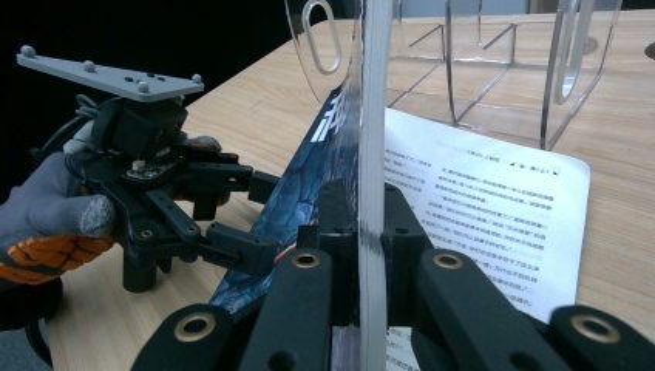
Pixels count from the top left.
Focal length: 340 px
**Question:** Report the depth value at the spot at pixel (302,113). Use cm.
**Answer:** about 41.7 cm

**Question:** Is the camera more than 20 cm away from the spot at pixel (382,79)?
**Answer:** no

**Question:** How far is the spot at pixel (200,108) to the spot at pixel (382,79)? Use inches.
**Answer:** about 20.7 in

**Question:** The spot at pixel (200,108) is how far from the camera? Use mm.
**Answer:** about 541 mm

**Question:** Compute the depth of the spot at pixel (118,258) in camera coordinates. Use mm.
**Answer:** about 325 mm

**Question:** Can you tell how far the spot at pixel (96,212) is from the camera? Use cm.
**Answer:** about 18.3 cm

